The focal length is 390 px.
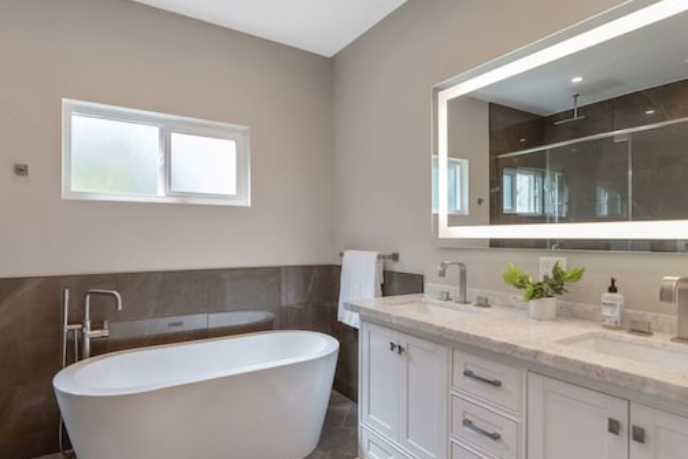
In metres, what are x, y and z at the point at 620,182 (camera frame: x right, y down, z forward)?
(1.17, -0.20, 1.67)

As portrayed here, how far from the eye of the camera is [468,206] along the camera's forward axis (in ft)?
7.72

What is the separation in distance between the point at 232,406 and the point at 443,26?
2.54 metres

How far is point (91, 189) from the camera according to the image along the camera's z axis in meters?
2.60

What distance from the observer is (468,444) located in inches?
60.3

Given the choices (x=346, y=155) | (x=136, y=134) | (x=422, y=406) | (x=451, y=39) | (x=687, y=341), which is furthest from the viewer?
(x=346, y=155)

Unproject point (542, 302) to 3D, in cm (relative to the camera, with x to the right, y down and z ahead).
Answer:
(87, 32, 173)

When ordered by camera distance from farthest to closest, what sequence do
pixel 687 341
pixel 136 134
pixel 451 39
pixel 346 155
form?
1. pixel 346 155
2. pixel 136 134
3. pixel 451 39
4. pixel 687 341

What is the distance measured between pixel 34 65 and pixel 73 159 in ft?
1.91

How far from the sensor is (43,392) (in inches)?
93.5

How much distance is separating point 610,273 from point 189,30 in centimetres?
306

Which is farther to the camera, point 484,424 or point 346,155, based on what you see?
point 346,155

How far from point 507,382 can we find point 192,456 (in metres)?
1.61

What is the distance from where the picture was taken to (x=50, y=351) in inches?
94.2

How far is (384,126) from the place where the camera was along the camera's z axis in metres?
2.91

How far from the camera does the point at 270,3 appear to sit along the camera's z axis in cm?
269

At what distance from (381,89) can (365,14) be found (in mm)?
533

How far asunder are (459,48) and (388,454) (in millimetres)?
2274

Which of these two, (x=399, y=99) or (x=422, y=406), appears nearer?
(x=422, y=406)

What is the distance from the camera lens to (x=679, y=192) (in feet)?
4.92

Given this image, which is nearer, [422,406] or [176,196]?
[422,406]

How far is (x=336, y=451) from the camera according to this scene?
8.05 feet

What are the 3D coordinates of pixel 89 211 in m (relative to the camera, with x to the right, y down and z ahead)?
(-1.65, -0.12, 2.53)
